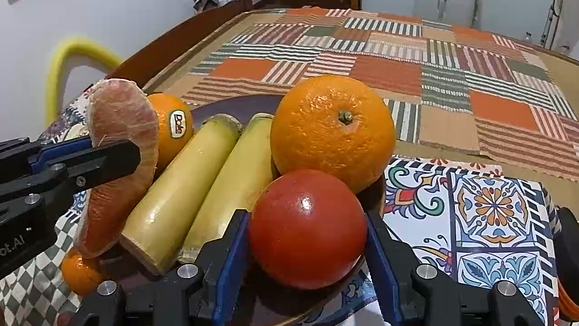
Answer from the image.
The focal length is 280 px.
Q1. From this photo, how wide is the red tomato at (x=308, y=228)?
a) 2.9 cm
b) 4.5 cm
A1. b) 4.5 cm

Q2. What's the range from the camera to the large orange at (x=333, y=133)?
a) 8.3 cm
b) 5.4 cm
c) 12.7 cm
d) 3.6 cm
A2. c) 12.7 cm

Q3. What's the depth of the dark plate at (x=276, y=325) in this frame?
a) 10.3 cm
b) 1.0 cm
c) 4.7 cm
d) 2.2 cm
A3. a) 10.3 cm

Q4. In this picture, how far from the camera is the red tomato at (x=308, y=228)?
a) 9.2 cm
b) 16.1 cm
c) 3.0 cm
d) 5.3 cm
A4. a) 9.2 cm

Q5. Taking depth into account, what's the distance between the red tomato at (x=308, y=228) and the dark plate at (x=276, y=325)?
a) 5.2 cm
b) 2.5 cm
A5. a) 5.2 cm

